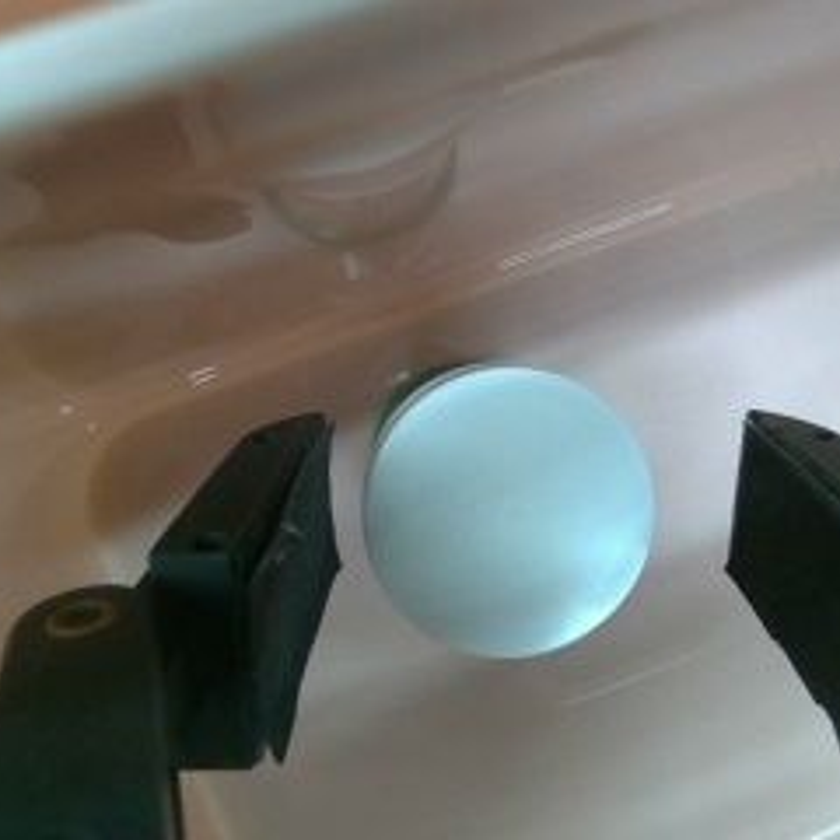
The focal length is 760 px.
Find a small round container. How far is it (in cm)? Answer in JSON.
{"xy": [509, 477], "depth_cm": 10.2}
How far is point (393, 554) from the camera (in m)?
0.10
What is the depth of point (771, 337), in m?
0.16
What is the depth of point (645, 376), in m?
0.16
